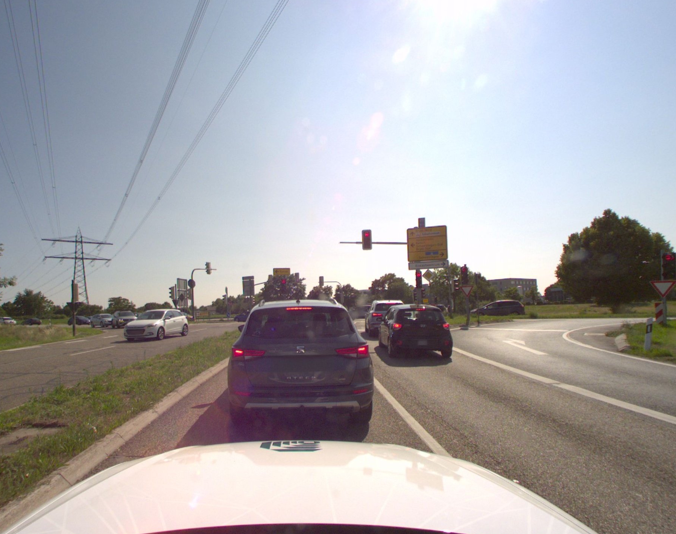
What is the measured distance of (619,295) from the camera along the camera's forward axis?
136 feet

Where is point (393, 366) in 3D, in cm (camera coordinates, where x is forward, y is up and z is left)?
(878, -236, -125)

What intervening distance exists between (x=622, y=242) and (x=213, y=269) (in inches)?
1611

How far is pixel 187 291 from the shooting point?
3425 cm

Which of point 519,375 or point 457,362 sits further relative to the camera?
point 457,362

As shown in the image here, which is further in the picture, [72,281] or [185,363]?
[72,281]

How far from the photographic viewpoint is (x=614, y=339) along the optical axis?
14437 mm

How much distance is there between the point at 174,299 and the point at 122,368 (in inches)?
1021

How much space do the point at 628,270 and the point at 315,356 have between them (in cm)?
4456

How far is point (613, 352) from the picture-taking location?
11715 millimetres

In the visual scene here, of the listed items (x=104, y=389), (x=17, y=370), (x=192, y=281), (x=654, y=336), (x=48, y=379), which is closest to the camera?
(x=104, y=389)

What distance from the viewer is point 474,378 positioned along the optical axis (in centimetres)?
752

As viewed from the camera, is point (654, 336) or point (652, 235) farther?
point (652, 235)

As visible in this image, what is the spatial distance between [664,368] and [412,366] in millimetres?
5423

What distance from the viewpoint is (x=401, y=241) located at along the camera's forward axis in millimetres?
25940

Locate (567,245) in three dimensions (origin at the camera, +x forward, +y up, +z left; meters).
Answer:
(45.13, 2.09, -24.79)

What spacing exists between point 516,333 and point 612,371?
9.18m

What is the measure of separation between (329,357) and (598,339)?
1389cm

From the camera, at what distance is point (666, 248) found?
40569 mm

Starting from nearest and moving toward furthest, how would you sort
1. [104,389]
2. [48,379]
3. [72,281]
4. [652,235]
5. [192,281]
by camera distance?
[104,389], [48,379], [72,281], [192,281], [652,235]

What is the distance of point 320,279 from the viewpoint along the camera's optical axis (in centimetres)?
5157

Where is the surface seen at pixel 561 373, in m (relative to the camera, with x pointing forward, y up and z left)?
(8.22, -2.25, -4.56)

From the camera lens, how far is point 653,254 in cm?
3913
